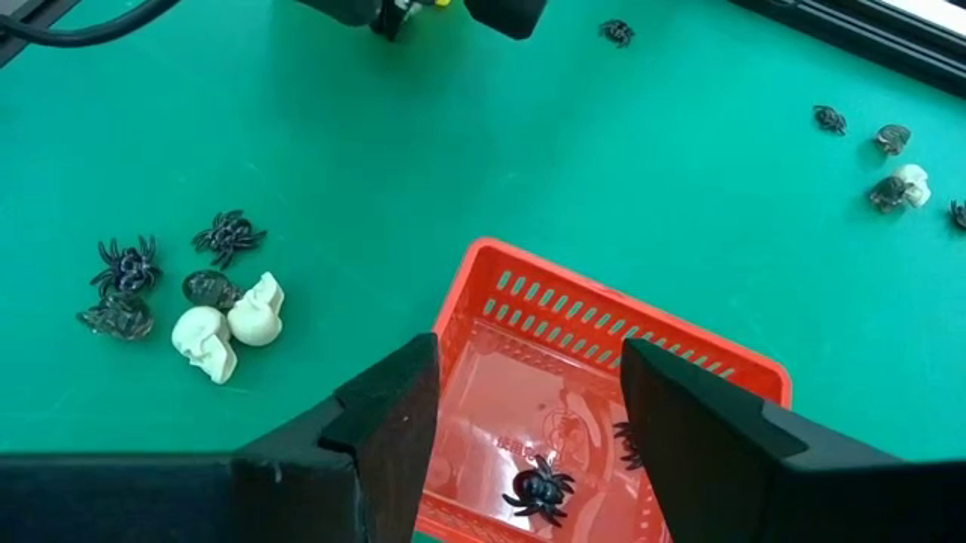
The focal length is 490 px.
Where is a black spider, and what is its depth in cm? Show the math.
Location: (542, 486)
Edges: (515, 477), (560, 505)
Apparent span = √((560 − 515)² + (505 − 477)²) = 53 px
Real span ≈ 2.4 cm
Distance = focal length × real span ÷ apparent span = 490 × 2.4 ÷ 53 = 22.2 cm
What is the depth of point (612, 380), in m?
0.25
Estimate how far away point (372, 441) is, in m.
0.06
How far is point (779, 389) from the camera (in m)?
0.21
